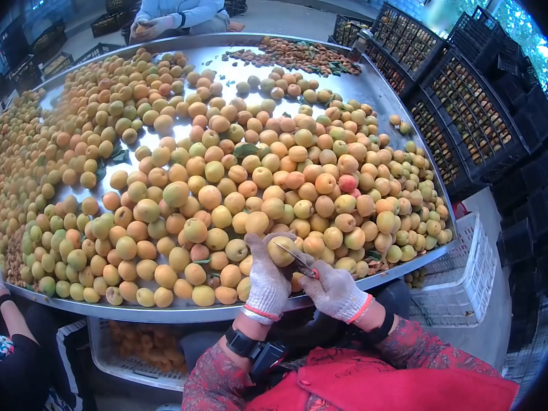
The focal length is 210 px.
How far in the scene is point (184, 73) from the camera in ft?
2.00

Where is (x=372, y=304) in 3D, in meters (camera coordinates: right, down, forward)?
(0.166, 0.166, 0.297)

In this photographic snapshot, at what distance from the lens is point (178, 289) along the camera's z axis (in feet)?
1.16

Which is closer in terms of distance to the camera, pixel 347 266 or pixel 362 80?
pixel 347 266

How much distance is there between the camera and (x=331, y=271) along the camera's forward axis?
0.31 metres

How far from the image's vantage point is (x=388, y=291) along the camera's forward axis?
422 mm

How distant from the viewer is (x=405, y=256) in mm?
479

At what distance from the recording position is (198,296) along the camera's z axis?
1.171ft

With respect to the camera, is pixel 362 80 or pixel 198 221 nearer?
pixel 198 221

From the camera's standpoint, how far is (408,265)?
1.477ft

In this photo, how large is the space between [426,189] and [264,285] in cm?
59.5

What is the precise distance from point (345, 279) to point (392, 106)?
0.86 metres

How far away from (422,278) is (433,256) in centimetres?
65.1

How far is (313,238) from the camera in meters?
0.40

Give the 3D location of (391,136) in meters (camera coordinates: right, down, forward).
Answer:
(0.458, -0.266, 0.696)

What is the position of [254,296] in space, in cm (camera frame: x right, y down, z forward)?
(-2.9, 13.9, 29.8)

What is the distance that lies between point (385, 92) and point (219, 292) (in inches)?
40.92

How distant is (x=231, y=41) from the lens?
0.72 m

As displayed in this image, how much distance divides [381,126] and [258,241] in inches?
27.42

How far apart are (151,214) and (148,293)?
15.6cm
